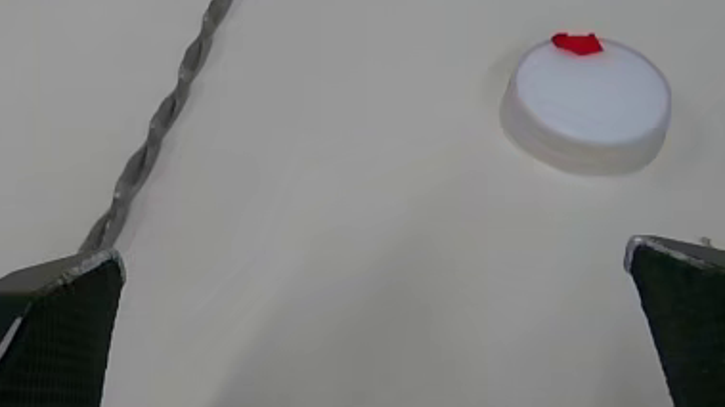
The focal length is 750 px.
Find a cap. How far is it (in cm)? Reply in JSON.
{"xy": [586, 104], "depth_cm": 17.3}
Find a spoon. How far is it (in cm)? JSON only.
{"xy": [186, 83], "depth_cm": 19.4}
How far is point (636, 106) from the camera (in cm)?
17.3
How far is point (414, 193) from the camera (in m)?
0.169
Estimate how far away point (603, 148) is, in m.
0.170
